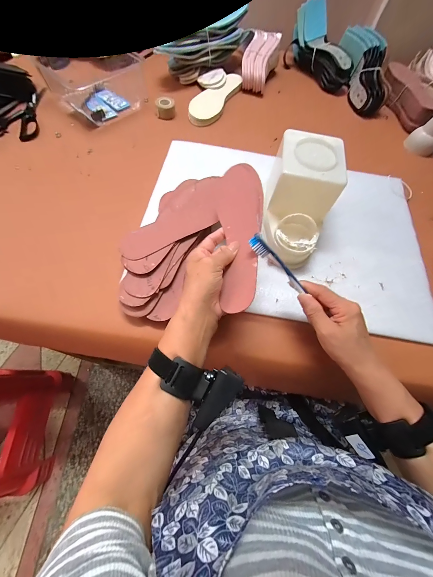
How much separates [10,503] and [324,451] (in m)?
1.21

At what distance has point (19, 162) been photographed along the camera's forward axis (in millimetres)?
474

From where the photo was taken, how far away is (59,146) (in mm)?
499

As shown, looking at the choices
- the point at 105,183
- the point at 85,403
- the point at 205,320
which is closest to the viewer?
the point at 205,320

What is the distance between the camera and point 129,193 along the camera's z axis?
0.46m

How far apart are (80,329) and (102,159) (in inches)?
14.31

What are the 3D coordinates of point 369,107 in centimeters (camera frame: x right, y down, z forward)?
(38.8, -46.0, 58.5)

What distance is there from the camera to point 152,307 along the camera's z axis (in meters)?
0.33

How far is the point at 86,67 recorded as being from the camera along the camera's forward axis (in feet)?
1.98

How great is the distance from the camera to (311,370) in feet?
1.19

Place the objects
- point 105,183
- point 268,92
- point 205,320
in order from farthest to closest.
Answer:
1. point 268,92
2. point 105,183
3. point 205,320

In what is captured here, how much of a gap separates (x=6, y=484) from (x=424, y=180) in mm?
1435

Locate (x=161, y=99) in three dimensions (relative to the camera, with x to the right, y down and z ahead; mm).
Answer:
(-131, -446, 544)

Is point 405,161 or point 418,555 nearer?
point 418,555

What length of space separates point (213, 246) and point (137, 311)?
141 millimetres

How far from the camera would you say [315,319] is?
28.9 cm

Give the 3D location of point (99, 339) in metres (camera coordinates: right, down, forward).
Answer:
(-0.183, 0.080, 0.360)

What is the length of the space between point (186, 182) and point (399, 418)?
45.9cm

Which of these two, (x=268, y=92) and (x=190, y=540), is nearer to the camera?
(x=190, y=540)

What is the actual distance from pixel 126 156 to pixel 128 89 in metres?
0.25

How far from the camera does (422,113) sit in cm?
53.8

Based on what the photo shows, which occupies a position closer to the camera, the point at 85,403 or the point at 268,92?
the point at 268,92

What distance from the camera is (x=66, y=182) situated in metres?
0.47
